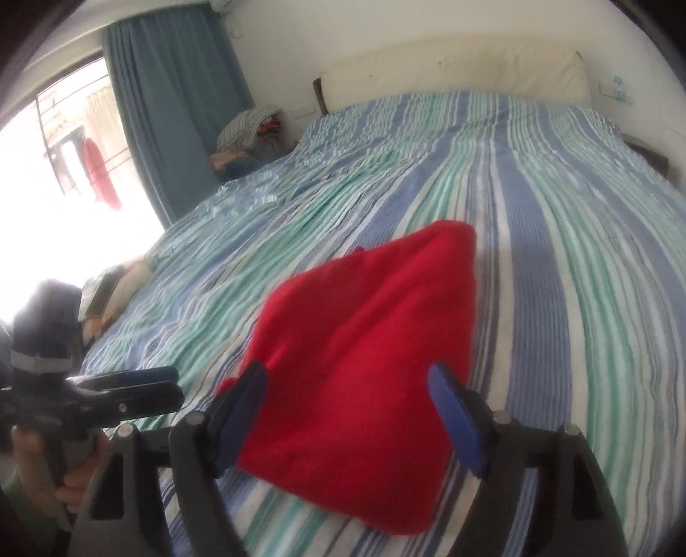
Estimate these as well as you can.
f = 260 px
<question>Measure how far point (380,215) and the bedspread @ (536,257) are from each other. In centimeters, please.</question>
<answer>24.3 centimetres</answer>
<question>Point (499,248) nearer to the lens than the blue curtain? Write 1 for yes and 0 for no.</question>
<answer>1</answer>
